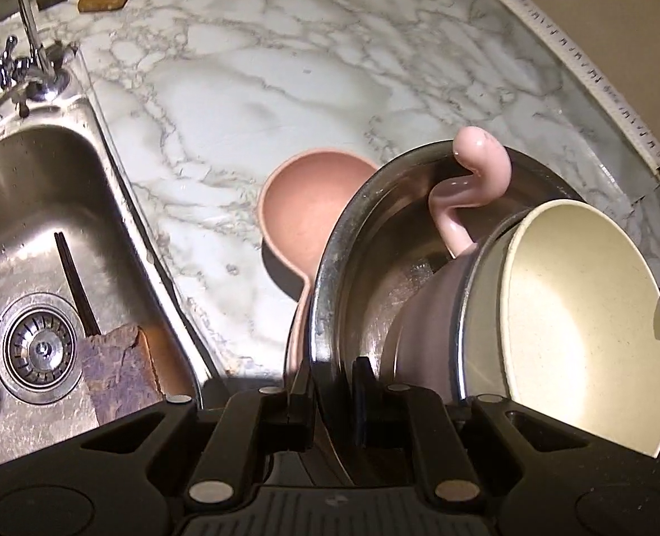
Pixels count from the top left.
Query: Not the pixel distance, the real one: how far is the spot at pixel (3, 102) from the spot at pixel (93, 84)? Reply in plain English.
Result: distance from the spot at pixel (3, 102) to the spot at pixel (93, 84) is roughly 3.8 inches
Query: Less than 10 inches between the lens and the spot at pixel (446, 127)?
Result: No.
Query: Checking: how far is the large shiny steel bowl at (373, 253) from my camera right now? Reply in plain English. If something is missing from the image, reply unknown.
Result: The large shiny steel bowl at (373, 253) is at a depth of 6.4 inches.
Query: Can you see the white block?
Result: No.
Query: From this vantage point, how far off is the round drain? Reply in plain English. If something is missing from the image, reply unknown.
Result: Looking through the camera, the round drain is about 13.5 inches away.
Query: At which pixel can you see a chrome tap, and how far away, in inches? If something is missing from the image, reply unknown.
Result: (35, 57), 9.6 inches
